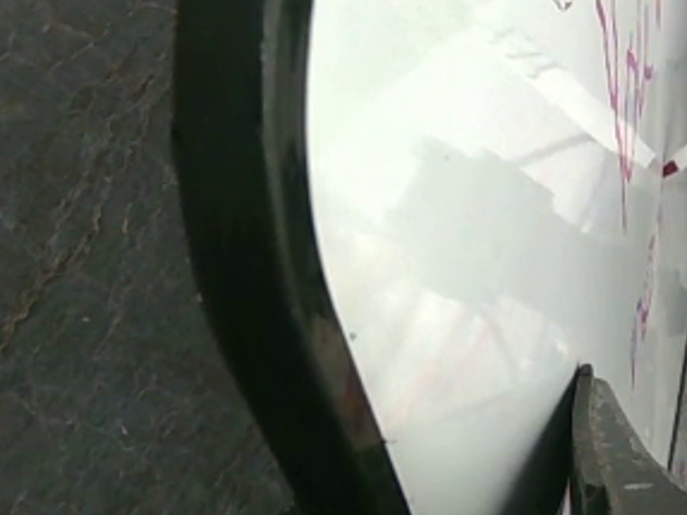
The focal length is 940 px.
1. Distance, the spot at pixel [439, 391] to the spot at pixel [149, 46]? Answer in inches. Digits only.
8.9
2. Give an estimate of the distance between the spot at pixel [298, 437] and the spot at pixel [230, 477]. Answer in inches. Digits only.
7.7
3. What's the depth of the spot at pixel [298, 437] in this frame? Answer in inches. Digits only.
2.7
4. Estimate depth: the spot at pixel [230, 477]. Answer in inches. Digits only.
10.1
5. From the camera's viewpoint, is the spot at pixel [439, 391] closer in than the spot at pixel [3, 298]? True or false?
true
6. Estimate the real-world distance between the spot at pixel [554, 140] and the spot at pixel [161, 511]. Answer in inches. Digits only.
6.2
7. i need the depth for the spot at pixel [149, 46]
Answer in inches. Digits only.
11.5
